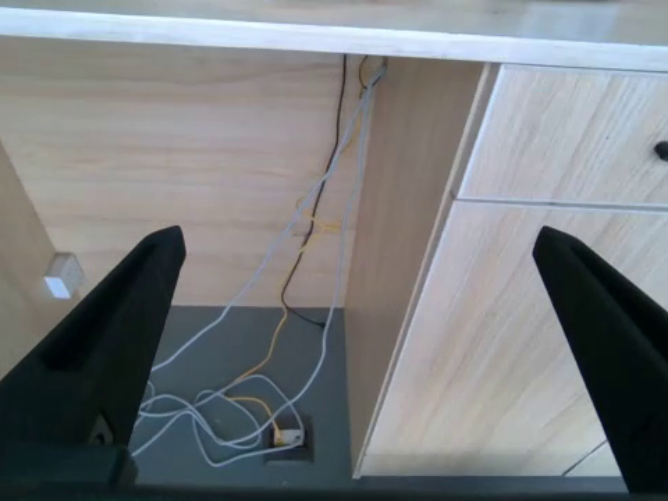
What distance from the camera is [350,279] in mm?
1193

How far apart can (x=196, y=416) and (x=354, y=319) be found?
0.44 metres

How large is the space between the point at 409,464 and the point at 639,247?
0.61 m

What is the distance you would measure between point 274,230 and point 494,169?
0.75m

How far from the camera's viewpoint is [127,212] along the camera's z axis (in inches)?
42.25

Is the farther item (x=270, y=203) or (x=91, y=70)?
(x=270, y=203)

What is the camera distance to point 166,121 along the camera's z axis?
35.98 inches

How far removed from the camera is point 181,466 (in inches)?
41.03

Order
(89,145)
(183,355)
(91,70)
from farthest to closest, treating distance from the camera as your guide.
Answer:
(183,355) → (89,145) → (91,70)

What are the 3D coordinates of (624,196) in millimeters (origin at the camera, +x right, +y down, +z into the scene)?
(272, -49, 445)

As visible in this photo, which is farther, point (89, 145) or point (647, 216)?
point (89, 145)

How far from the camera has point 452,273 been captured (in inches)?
20.35

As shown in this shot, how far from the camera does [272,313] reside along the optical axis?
51.19 inches

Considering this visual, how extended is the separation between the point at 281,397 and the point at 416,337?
0.65m

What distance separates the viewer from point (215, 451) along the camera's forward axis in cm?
106.4

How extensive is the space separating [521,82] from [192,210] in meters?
0.85

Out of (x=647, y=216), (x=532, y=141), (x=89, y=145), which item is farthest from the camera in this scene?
(x=89, y=145)

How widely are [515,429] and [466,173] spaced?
1.861ft

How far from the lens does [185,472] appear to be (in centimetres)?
103.6

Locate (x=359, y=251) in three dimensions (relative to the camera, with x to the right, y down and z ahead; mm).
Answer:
(59, 6, 1020)

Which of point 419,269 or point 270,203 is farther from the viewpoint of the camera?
point 270,203

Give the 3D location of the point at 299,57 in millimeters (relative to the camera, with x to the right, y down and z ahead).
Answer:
(-58, -335, 837)

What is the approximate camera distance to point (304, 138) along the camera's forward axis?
0.94m
